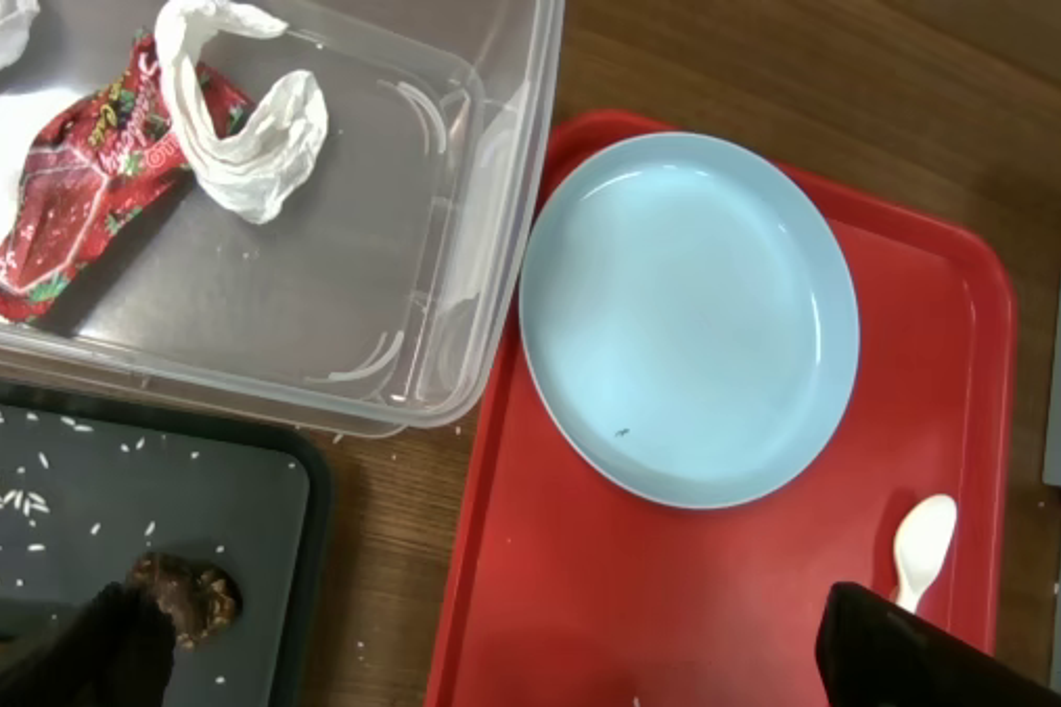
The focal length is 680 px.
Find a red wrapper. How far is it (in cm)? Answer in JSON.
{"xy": [105, 160], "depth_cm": 27.2}
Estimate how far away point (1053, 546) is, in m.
0.40
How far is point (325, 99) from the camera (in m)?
0.31
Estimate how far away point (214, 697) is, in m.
0.28
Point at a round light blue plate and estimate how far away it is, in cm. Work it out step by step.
Position in the image: (691, 335)
Endpoints: (605, 151), (773, 487)
Size in the image = sqrt((773 - 605)**2 + (487 - 151)**2) = 376 px
True size ~ 18.5 cm
Distance = focal length * true size / size in the image = 680 * 18.5 / 376 = 33.5 cm
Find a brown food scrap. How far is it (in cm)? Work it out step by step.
Position in the image: (193, 588)
Endpoints: (153, 552), (221, 629)
Size in the image = sqrt((221 - 153)**2 + (629 - 552)**2) = 103 px
True size ~ 4.2 cm
Distance = focal length * true size / size in the image = 680 * 4.2 / 103 = 27.7 cm
